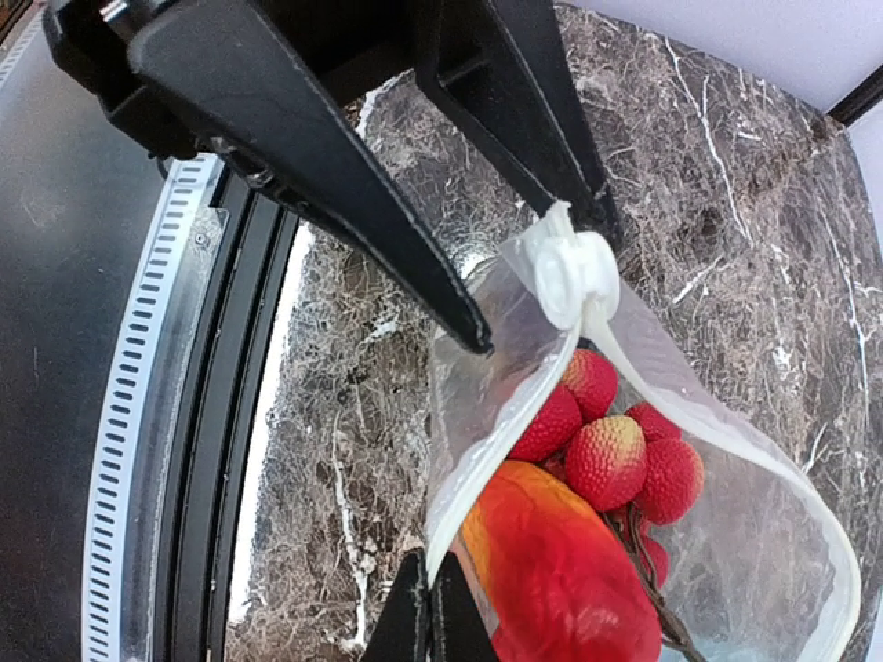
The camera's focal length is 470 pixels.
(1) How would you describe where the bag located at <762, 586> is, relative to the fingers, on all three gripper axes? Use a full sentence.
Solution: The move that takes the tool tip to the bag, in its own frame, is 30.8 centimetres to the right, 26.3 centimetres down and 12.5 centimetres forward.
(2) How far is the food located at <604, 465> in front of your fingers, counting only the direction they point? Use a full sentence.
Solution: The remaining forward travel before the fingers are even with the food located at <604, 465> is 8.0 centimetres.
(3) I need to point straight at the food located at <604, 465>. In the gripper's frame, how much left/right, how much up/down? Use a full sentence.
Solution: In the tool frame, pointing the fingers straight at the food located at <604, 465> calls for a shift of 7.3 centimetres to the right and 4.2 centimetres down.
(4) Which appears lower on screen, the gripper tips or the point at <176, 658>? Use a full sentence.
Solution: The point at <176, 658> is lower in the picture.
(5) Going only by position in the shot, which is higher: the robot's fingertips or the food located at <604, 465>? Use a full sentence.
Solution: The food located at <604, 465> is higher in the shot.
